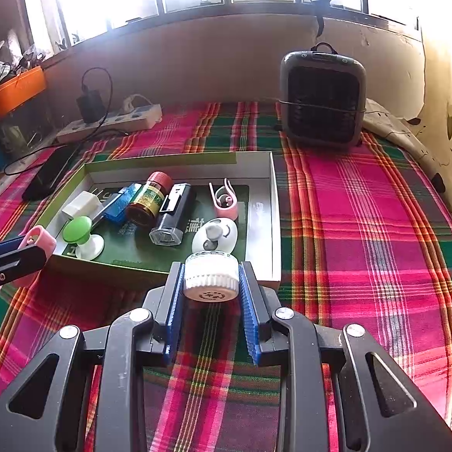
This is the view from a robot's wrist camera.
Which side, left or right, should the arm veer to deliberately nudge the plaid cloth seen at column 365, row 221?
Right
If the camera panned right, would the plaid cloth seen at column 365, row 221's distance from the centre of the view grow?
No
